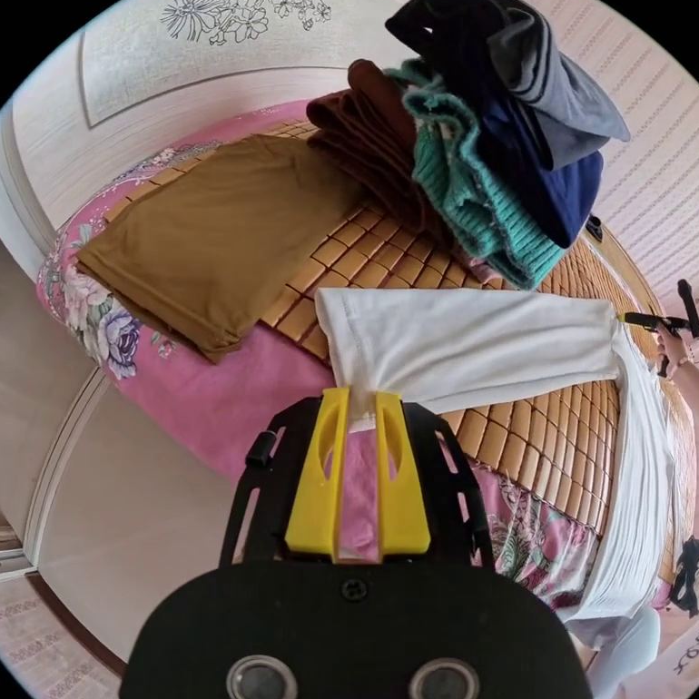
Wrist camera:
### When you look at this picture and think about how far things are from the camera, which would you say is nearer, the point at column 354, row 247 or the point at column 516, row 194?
point at column 516, row 194

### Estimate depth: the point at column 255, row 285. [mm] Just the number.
202

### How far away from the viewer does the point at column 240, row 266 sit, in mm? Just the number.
205

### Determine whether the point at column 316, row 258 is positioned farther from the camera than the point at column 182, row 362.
Yes

